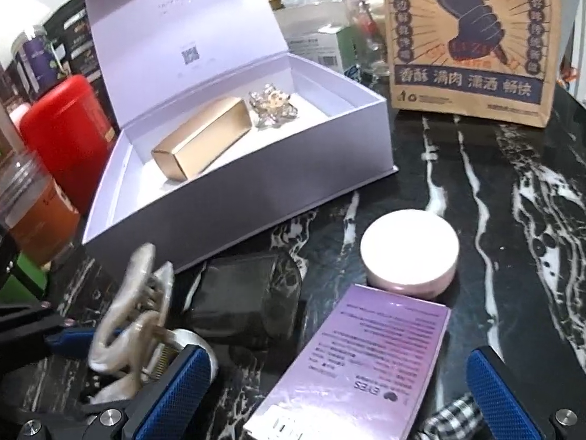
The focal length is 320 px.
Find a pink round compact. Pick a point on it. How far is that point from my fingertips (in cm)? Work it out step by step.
Where the fingertips would meet: at (341, 343), depth ≈ 12.9 cm
Pink round compact: at (408, 252), depth ≈ 15.7 cm
Ahead = object depth - fingertip depth = 15.7 - 12.9 = 2.8 cm
Right of the fingertips ≈ 3.3 cm
Down from the fingertips ≈ -3.7 cm
Distance = √(ahead² + right² + down²) = √(2.8² + 3.3² + (-3.7)²) = 5.7 cm
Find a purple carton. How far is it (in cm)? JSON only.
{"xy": [361, 378], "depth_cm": 11.2}
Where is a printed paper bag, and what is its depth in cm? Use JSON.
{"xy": [466, 9], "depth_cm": 19.3}
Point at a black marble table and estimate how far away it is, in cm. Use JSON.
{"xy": [582, 262], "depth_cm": 15.2}
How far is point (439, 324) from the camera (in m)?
0.132
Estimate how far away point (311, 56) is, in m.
0.363
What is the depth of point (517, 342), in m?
0.135
